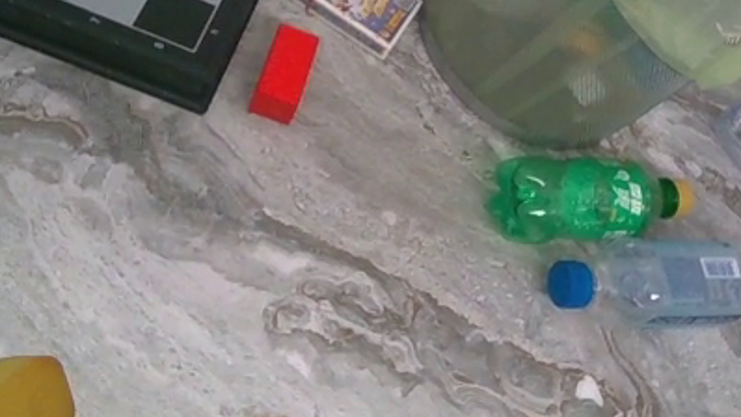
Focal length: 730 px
**Assuming the gripper stays put, which way should the blue cap at pixel (570, 285) be moved to align with it? Answer left or right.
Options: right | left**
left

**to line up with the green bottle, should the gripper go left or right?
Options: right | left**
right

**fingertips past the blue cap at pixel (570, 285) after moving the gripper 68 centimeters forward?
Options: Yes | No**
Yes

**Measured from the green bottle, is the blue cap at pixel (570, 285) up or down in the camera frame?
Options: down | up**
down

